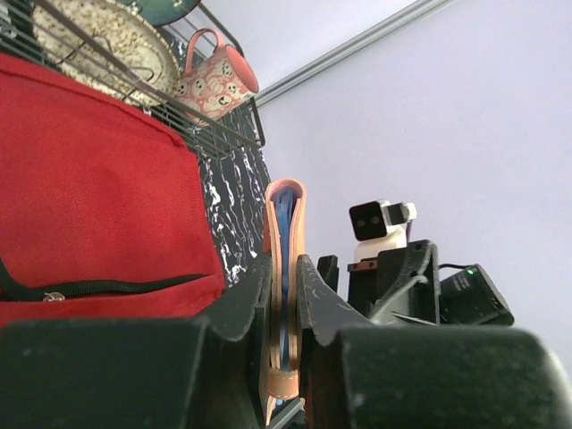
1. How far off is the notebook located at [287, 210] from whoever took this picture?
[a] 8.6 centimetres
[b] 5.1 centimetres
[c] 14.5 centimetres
[c]
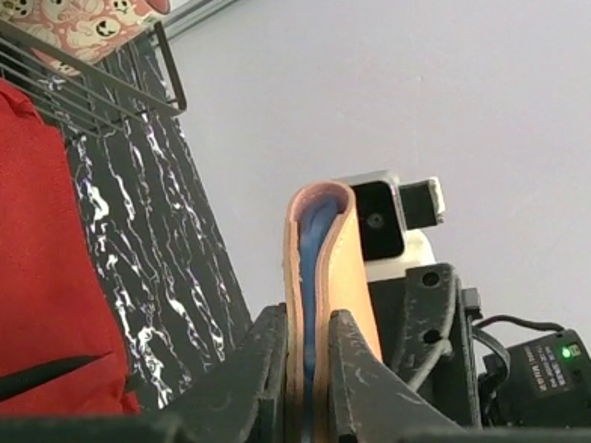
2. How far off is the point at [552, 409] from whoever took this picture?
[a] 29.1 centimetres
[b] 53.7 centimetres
[a]
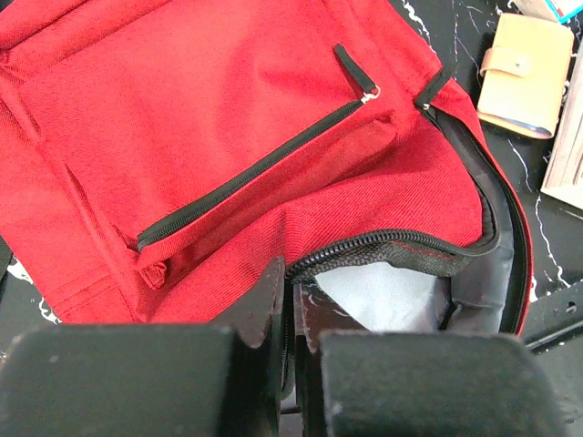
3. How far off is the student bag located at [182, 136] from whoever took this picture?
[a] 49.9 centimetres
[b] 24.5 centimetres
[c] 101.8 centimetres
[b]
